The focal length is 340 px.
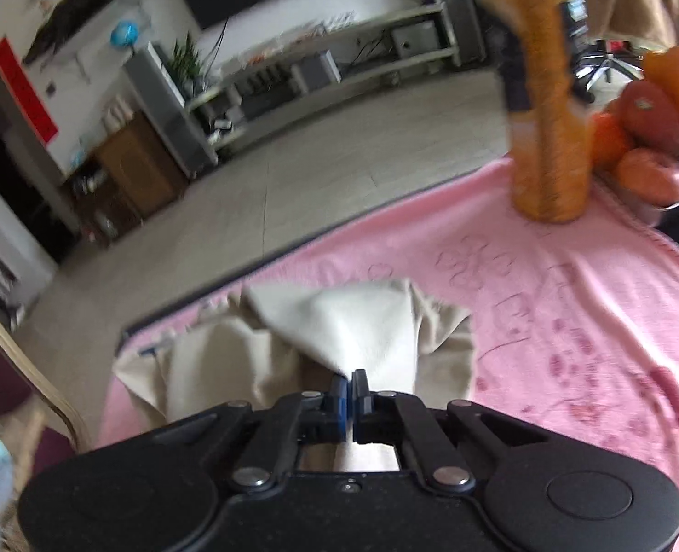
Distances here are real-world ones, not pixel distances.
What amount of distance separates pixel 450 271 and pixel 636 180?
0.219 meters

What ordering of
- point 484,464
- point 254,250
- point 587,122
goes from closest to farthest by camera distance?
1. point 484,464
2. point 587,122
3. point 254,250

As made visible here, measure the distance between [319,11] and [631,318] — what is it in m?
2.197

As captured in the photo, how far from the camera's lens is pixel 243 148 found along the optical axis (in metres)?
2.087

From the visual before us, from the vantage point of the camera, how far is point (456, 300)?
27.3 centimetres

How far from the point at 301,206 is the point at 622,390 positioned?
1208mm

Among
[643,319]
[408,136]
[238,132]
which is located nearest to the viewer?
[643,319]

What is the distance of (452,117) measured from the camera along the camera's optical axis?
138.2 cm

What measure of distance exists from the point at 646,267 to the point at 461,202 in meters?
0.210

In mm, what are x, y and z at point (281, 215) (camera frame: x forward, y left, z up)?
(1295, 222, 234)

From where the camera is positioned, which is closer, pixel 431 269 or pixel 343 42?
pixel 431 269

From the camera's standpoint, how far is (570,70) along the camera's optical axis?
0.195m

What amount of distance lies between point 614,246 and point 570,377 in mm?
145

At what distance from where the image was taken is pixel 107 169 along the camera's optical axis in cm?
172.7

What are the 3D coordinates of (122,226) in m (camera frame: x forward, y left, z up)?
(2.014, 1.496, 0.360)

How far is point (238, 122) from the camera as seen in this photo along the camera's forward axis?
1944 millimetres

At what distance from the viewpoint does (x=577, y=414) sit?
172mm

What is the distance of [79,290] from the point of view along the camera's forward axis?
6.154 ft

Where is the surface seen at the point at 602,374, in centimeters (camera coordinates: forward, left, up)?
(18.1, -18.5, -6.6)

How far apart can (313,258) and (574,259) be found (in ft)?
0.873

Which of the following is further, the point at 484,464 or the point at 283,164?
the point at 283,164

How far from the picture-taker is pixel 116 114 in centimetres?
161.6

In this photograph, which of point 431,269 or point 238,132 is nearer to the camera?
point 431,269
